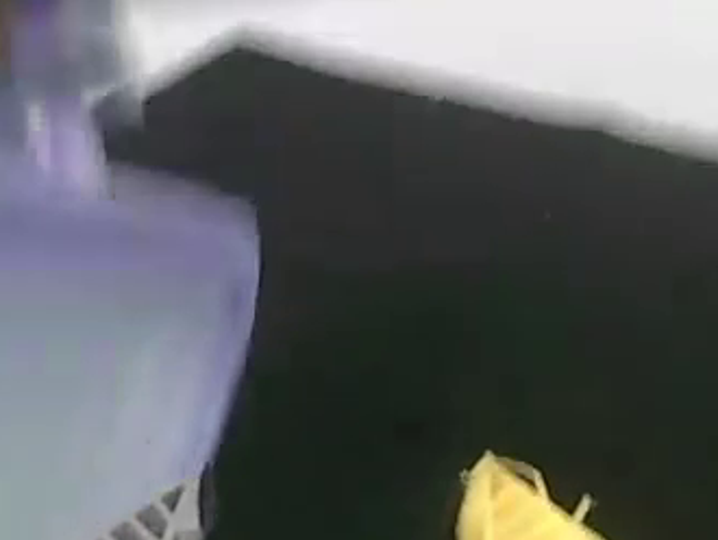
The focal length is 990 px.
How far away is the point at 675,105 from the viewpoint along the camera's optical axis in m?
0.660

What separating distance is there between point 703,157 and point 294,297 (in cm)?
26.6

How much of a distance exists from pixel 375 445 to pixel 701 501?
0.384ft

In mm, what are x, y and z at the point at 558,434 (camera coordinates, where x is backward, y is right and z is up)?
(-394, 77, -64)

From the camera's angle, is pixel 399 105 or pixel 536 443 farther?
pixel 399 105

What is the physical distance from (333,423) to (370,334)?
60 millimetres

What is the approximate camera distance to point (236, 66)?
0.694m

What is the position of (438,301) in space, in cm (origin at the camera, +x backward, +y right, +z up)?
(-46.4, 3.7, -1.5)

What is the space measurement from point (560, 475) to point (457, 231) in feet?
0.557

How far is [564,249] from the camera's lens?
1.646 feet

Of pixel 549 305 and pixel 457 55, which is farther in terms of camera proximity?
pixel 457 55

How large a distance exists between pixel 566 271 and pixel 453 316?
0.068 meters

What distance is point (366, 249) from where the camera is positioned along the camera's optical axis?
1.634 ft

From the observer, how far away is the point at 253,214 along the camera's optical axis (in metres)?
0.525

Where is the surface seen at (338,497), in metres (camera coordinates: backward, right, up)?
(-0.363, -0.008, -0.083)

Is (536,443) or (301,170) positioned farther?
(301,170)

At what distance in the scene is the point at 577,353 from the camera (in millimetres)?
435

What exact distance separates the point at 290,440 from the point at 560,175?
25.6cm

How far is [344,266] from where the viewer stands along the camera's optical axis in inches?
19.07

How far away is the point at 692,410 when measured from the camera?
0.406m

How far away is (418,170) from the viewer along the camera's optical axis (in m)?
0.566
